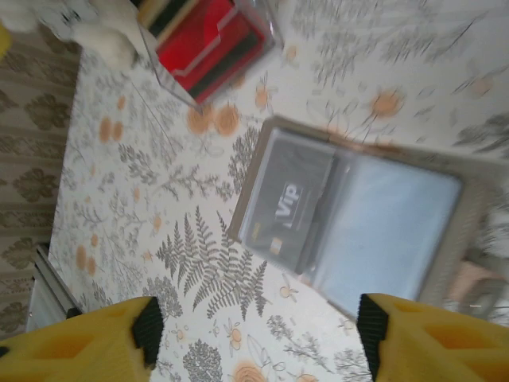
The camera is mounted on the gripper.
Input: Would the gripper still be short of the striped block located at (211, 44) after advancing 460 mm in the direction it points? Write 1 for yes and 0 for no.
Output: 0
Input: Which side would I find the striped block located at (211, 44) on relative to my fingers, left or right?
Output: Left.
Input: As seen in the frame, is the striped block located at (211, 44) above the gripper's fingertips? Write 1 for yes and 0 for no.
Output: 1.
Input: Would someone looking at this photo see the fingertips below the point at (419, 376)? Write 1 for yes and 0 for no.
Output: 0.
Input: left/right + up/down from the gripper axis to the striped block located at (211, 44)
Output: 36 mm to the left, 73 mm up.
